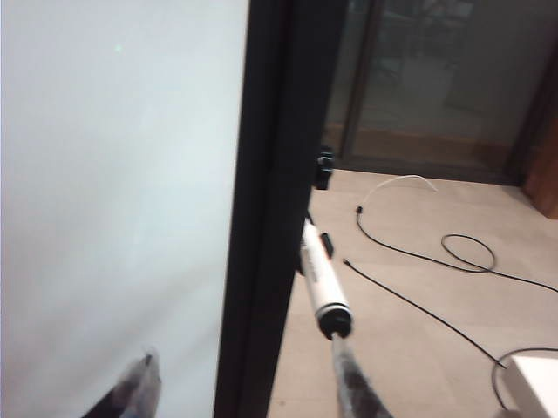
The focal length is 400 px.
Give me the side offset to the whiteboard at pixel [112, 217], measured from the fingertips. 7.7 cm left
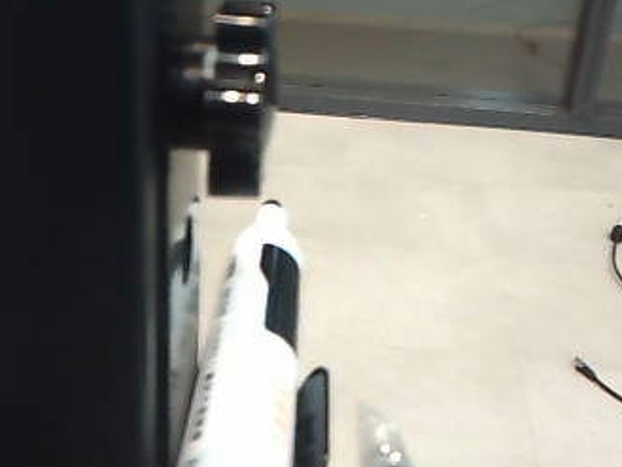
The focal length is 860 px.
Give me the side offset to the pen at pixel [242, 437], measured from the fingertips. 0.8 cm right
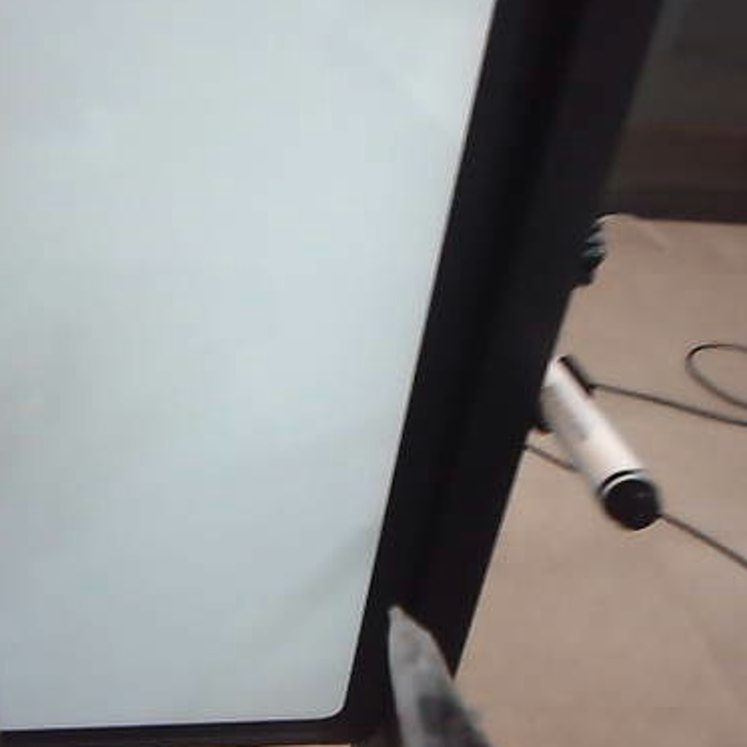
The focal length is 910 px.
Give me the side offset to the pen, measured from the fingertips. 9.5 cm right
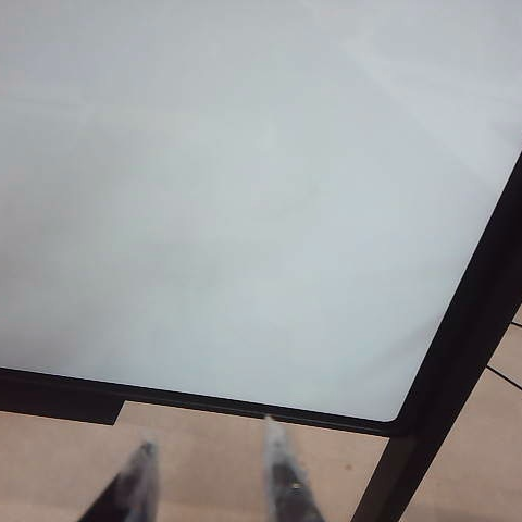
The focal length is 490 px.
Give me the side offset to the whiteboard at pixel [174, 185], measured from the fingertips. 4.4 cm left
